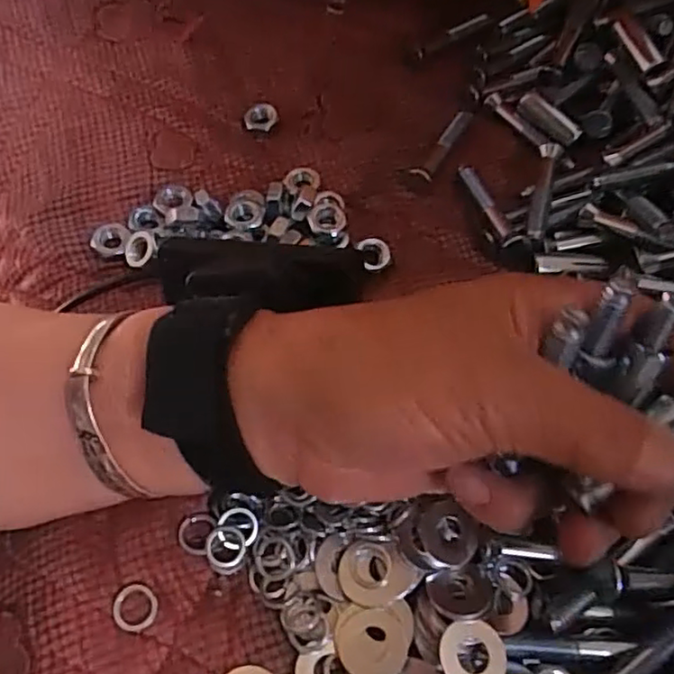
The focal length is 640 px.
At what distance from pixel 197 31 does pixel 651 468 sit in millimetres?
296

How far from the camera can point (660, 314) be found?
17.4 centimetres

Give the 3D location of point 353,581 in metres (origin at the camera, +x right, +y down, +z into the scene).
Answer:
(0.006, 0.082, 0.212)

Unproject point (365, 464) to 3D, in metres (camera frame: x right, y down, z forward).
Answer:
(0.008, 0.035, 0.174)

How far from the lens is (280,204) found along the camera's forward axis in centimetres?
27.7

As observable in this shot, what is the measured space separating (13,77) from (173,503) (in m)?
0.235

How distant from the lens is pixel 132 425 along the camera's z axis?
7.57 inches

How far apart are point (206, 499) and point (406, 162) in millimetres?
178

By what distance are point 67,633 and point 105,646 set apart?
1.4cm

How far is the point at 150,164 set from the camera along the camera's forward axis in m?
0.298

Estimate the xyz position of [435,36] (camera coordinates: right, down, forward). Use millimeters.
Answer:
(53, -161, 341)

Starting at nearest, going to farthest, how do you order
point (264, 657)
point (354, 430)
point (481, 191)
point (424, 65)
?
point (354, 430), point (264, 657), point (481, 191), point (424, 65)

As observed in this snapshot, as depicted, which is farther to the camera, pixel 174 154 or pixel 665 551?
pixel 174 154

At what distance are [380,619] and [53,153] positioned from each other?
252mm

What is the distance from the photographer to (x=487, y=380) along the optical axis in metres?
0.155

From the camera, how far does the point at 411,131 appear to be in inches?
12.36

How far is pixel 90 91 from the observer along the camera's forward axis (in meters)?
0.317

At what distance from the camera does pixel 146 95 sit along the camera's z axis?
31.7 centimetres

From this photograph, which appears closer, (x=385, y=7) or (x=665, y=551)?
(x=665, y=551)

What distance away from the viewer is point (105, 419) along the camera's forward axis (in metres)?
0.192

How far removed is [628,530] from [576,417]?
0.126 ft

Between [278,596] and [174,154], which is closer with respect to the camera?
[278,596]

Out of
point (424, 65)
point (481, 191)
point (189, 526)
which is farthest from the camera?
point (424, 65)
